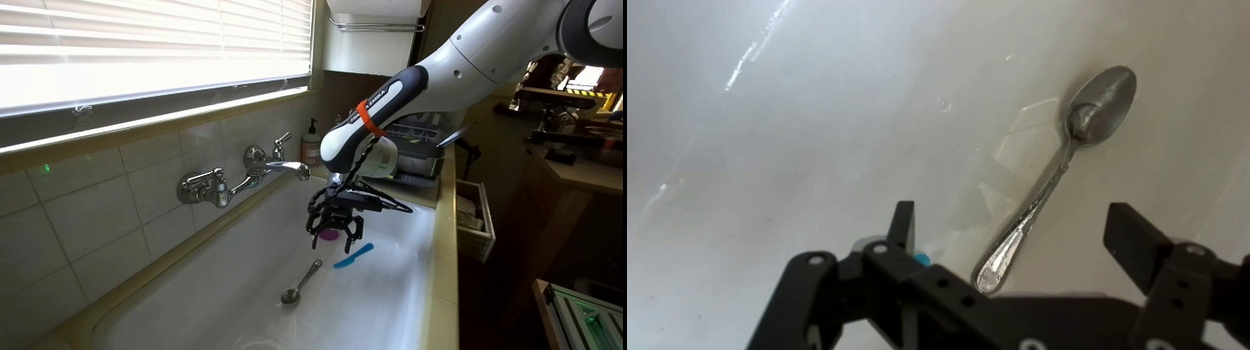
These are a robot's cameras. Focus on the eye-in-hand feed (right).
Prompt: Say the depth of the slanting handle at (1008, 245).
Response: 266 mm

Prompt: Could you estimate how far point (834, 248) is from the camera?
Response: 244 mm

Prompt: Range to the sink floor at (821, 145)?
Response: 242 mm

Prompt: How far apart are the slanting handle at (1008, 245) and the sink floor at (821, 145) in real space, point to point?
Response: 152 mm

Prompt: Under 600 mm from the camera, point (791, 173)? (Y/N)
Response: Y

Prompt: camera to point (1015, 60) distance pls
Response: 266 mm

